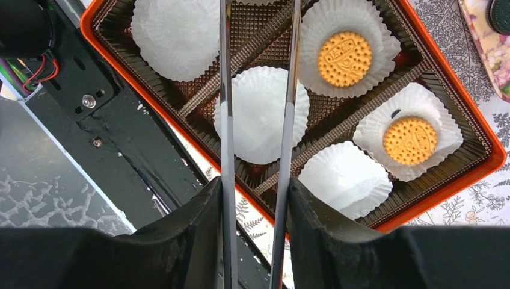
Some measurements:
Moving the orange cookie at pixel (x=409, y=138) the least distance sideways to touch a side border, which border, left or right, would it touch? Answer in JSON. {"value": "right"}
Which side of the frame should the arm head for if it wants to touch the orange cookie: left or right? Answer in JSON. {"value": "right"}
